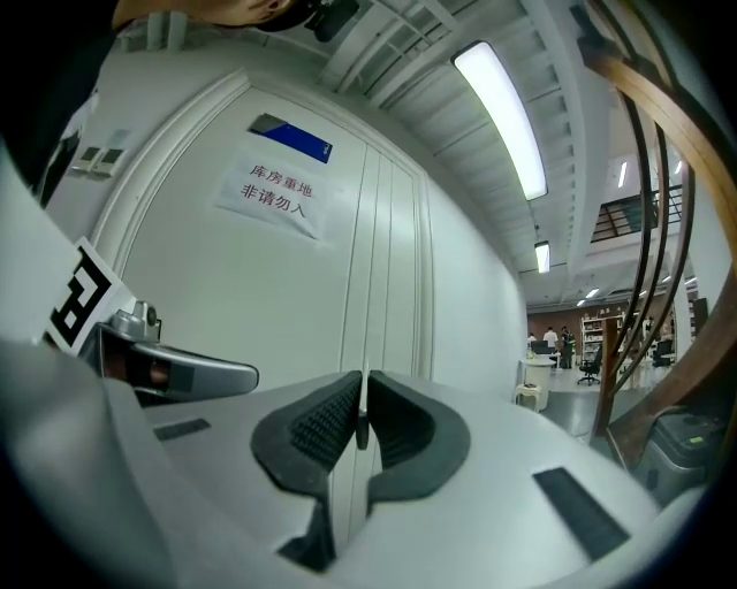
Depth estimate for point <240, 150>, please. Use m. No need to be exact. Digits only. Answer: 0.35
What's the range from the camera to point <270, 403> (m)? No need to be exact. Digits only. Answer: 0.06
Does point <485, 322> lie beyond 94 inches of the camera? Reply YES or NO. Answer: NO
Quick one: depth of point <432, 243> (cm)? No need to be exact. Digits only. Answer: 79
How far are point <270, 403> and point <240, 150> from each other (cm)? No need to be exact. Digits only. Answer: 62
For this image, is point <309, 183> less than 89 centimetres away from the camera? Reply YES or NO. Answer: YES
